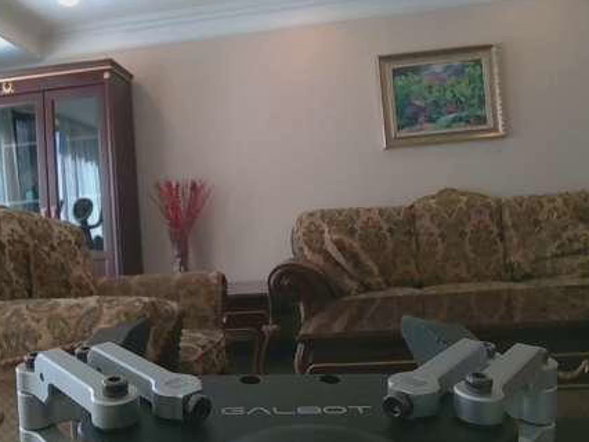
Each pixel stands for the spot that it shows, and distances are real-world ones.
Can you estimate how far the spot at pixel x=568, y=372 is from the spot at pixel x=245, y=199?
2.50 meters

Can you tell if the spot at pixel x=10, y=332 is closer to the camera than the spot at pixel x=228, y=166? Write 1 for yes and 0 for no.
1

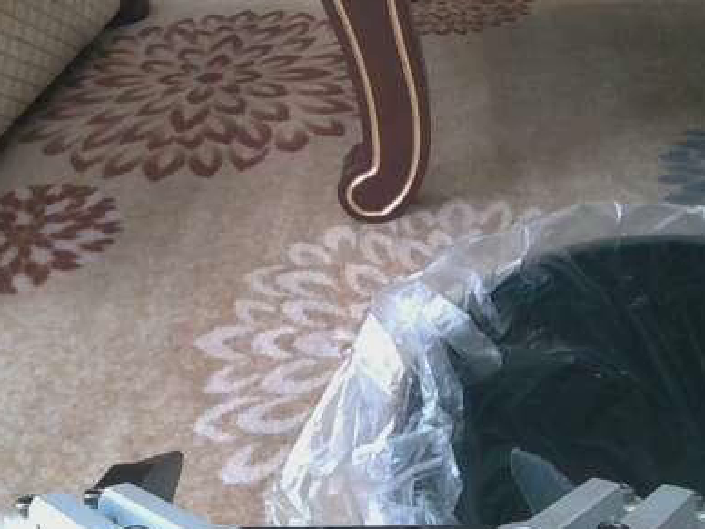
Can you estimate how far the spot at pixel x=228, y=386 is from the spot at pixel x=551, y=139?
0.52 meters

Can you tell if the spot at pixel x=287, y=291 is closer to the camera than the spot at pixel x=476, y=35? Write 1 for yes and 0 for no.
1

